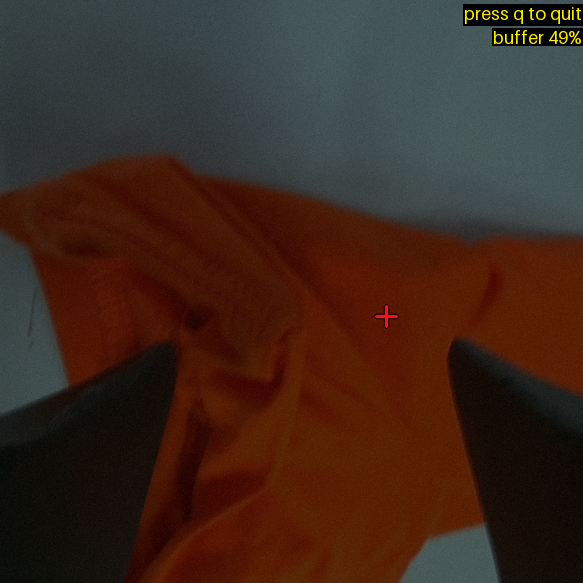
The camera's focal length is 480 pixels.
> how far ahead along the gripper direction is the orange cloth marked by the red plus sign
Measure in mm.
Looks like 45 millimetres.
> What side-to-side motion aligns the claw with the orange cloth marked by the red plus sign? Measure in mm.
My estimate is 33 millimetres to the right.
